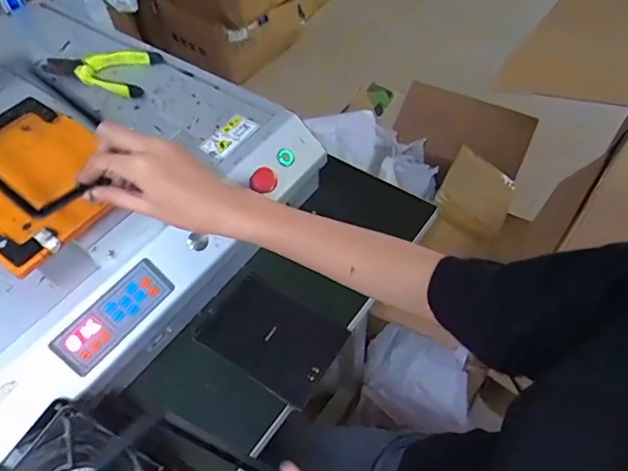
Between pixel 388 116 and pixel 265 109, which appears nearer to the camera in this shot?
pixel 265 109

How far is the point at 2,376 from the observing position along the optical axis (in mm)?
421

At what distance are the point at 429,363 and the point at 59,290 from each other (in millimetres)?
732

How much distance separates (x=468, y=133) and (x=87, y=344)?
0.954m

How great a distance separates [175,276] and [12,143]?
0.745 ft

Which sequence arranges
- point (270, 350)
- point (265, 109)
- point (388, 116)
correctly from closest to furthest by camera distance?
point (270, 350) < point (265, 109) < point (388, 116)

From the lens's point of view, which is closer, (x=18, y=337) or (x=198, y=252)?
(x=18, y=337)

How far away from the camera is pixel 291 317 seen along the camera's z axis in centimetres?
55.9

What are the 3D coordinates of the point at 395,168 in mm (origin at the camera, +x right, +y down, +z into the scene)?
(184, -151, 1099)

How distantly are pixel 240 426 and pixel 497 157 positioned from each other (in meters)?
0.932

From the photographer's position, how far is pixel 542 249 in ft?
3.349

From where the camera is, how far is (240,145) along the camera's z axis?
55.9cm

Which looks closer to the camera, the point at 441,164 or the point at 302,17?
the point at 441,164

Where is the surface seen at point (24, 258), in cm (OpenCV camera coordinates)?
(-25.3, 2.0, 42.6)

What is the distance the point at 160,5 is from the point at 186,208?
1838 millimetres

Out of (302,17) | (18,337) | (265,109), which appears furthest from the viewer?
(302,17)

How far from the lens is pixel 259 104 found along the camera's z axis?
613 mm

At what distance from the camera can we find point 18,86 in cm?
58.5

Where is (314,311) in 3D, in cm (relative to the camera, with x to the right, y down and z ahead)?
(0.0, 8.7, 55.9)

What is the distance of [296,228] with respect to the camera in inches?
17.41

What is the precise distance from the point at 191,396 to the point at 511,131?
91.9cm

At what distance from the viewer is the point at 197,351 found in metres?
0.546

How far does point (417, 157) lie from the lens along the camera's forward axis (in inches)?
45.18
